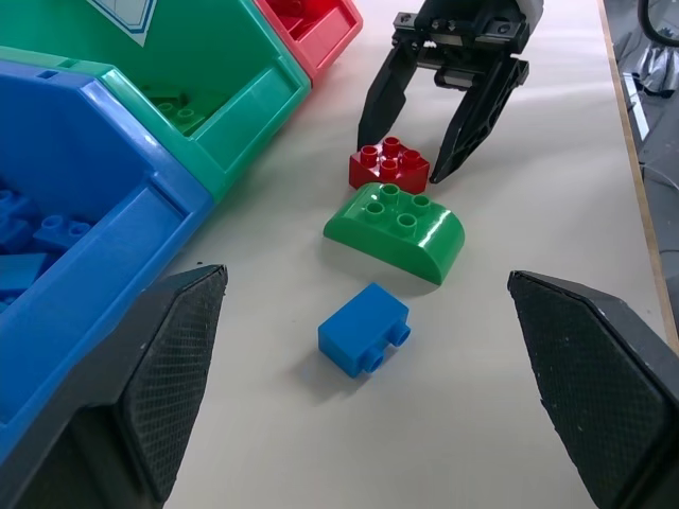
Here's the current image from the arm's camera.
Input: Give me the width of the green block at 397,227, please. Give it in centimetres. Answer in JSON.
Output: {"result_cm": 3.4}
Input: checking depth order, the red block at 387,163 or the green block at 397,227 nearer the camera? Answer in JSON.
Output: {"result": "green block"}
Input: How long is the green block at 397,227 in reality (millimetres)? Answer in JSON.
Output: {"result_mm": 58}
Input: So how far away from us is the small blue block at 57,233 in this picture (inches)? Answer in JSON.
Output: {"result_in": 7.7}
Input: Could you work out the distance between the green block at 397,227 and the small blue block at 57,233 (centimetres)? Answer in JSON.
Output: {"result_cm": 15.9}
